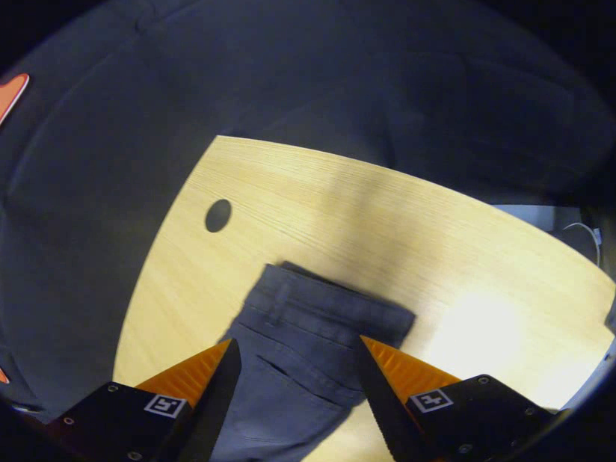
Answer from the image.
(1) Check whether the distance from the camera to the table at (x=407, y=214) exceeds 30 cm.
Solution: no
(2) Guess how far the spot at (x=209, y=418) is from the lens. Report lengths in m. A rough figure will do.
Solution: It's about 0.06 m away.
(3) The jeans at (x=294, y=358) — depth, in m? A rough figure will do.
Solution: Roughly 0.20 m.
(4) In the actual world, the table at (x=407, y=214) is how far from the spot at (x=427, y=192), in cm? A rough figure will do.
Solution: 4 cm
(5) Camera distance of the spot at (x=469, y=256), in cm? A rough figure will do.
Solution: I'd estimate 18 cm.
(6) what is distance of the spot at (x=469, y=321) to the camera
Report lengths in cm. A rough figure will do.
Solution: 16 cm from the camera.
